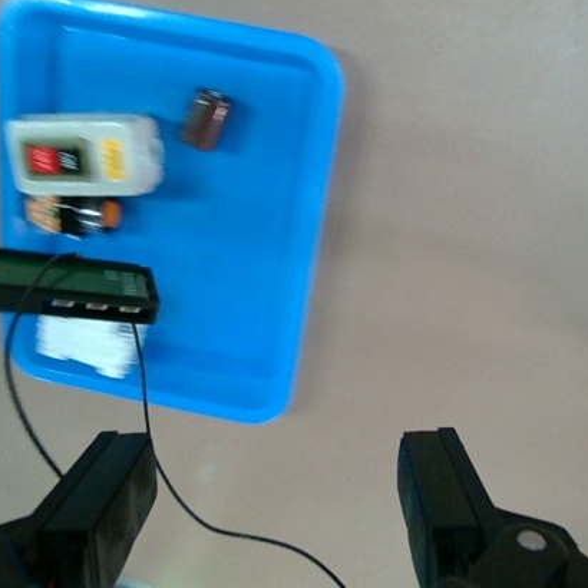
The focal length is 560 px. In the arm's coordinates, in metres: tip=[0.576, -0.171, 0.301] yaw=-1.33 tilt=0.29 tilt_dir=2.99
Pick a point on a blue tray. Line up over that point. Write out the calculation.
Blue tray: at (313, 227)
Spot straight below the gripper: (342, 194)
Gap right in the image: about -0.021 m
Gap up in the image: about -0.019 m
Image right, in the arm's axes = (cos(yaw), sin(yaw)) = (cos(-1.33), sin(-1.33)) = (0.238, -0.971)
Image up, in the arm's axes = (-sin(yaw), cos(yaw)) = (0.971, 0.238)
Move = gap right * image right + gap up * image up = -0.021 * (0.238, -0.971) + (-0.019) * (0.971, 0.238) = (-0.023, 0.016) m
Target = tip + move = (0.576, -0.171) + (-0.023, 0.016) = (0.553, -0.155) m
Length of the move = sqrt((-0.023)^2 + 0.016^2) = 0.028 m
Lined up before the move (within 0.02 m)? 0.028 >= 0.02, so no
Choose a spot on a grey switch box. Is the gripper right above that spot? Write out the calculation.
Grey switch box: at (83, 155)
Spot straight below the gripper: (342, 194)
Gap right in the image: about -0.188 m
Gap up in the image: about 0.041 m
Image right, in the arm's axes = (cos(yaw), sin(yaw)) = (cos(-1.33), sin(-1.33)) = (0.238, -0.971)
Image up, in the arm's axes = (-sin(yaw), cos(yaw)) = (0.971, 0.238)
Move = gap right * image right + gap up * image up = -0.188 * (0.238, -0.971) + 0.041 * (0.971, 0.238) = (-0.005, 0.192) m
Target = tip + move = (0.576, -0.171) + (-0.005, 0.192) = (0.571, 0.021) m
Length of the move = sqrt((-0.005)^2 + 0.192^2) = 0.192 m
Lined up (within 0.02 m)? 0.192 >= 0.02, so no
